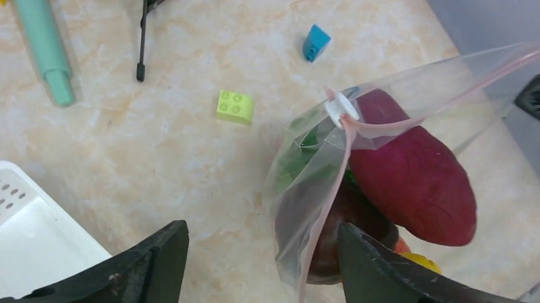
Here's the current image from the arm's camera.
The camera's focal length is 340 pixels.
<question>When the smooth maroon root at (410, 175) is spotted after the green block at (234, 103) during a straight side-to-side glance across the photo, toward which side, left or right, is the glance moving?</question>
<answer>Right</answer>
<question>If the image were spun a whole turn in its own plane, would the green block at (234, 103) lie to the right or left of the smooth maroon root at (410, 175)?</question>
<answer>Left</answer>
